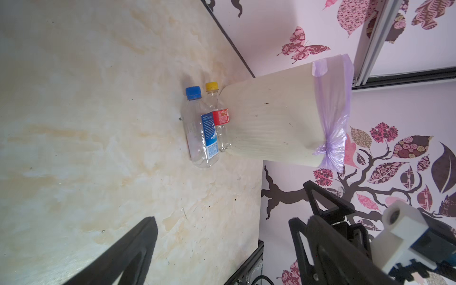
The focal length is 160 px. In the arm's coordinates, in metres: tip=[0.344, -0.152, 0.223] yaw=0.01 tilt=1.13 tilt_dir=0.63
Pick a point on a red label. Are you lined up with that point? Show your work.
Red label: pixel (220, 118)
Where the gripper would land if lowered straight down: (81, 188)
Error right in the image ≈ 0.225 m
Error up in the image ≈ 0.113 m
Image right, in the arm's axes = (cos(yaw), sin(yaw)) = (cos(0.01), sin(0.01)) = (1.000, 0.010)
Image up, in the arm's axes = (-sin(yaw), cos(yaw)) = (-0.010, 1.000)
Move = error right × image right + error up × image up = 0.225 × (1.000, 0.010) + 0.113 × (-0.010, 1.000) = (0.224, 0.115) m
Target = tip + move = (0.344, -0.152) + (0.224, 0.115) = (0.568, -0.037) m
Distance to move = √(0.224² + 0.115²) = 0.252 m
Lined up (within 0.02 m)? 0.252 ≥ 0.02, so no
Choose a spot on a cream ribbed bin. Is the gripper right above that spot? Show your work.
Cream ribbed bin: pixel (271, 118)
Where the gripper would land if lowered straight down: (81, 188)
Error right in the image ≈ 0.270 m
Error up in the image ≈ 0.110 m
Image right, in the arm's axes = (cos(yaw), sin(yaw)) = (cos(0.01), sin(0.01)) = (1.000, 0.010)
Image up, in the arm's axes = (-sin(yaw), cos(yaw)) = (-0.010, 1.000)
Move = error right × image right + error up × image up = 0.270 × (1.000, 0.010) + 0.110 × (-0.010, 1.000) = (0.269, 0.113) m
Target = tip + move = (0.344, -0.152) + (0.269, 0.113) = (0.613, -0.039) m
Distance to move = √(0.269² + 0.113²) = 0.292 m
Lined up (within 0.02 m)? 0.292 ≥ 0.02, so no
